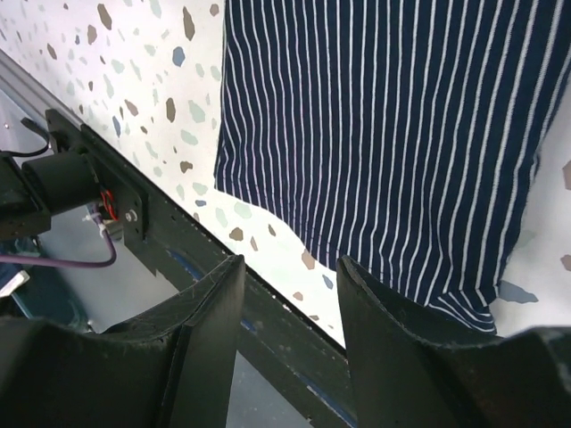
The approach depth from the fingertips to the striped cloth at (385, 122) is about 6 cm.
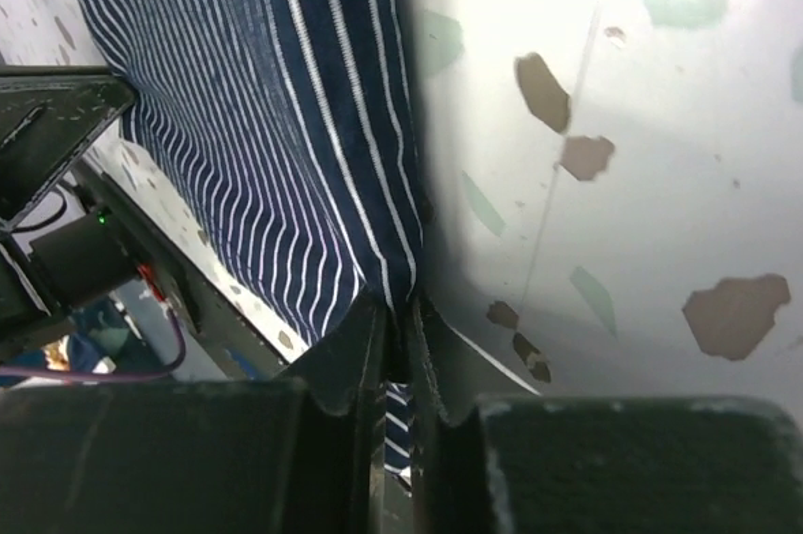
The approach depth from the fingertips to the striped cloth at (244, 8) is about 4 cm.
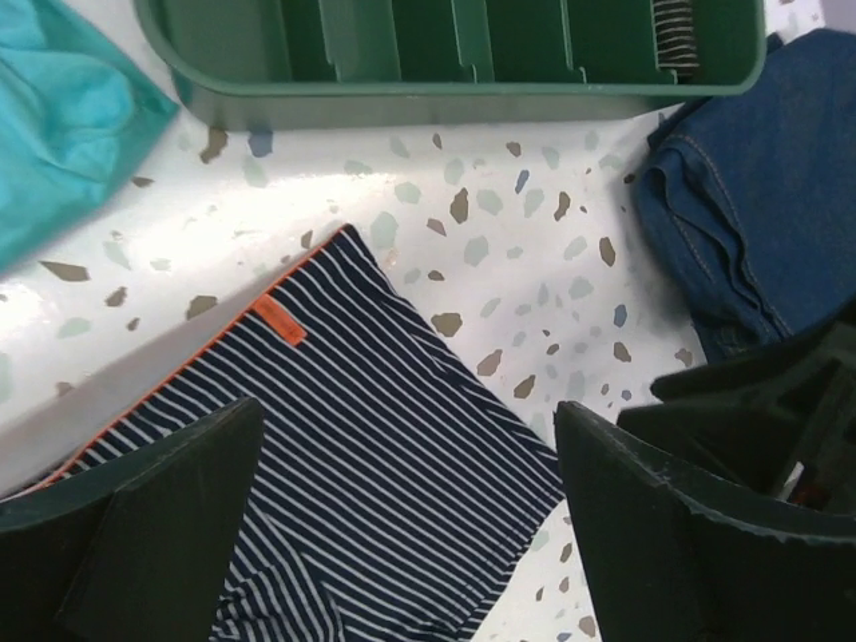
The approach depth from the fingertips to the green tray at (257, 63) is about 19 cm.
